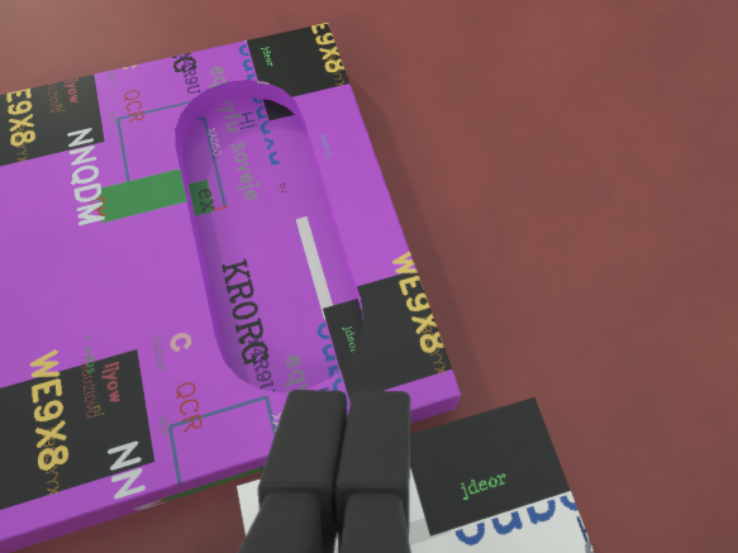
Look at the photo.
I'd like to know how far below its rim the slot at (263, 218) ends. 1 centimetre.
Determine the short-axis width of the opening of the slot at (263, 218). 5 centimetres.
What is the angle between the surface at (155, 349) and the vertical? 90°.
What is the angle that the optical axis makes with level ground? 67°.
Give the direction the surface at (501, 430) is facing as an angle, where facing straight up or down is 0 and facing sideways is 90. 0°.
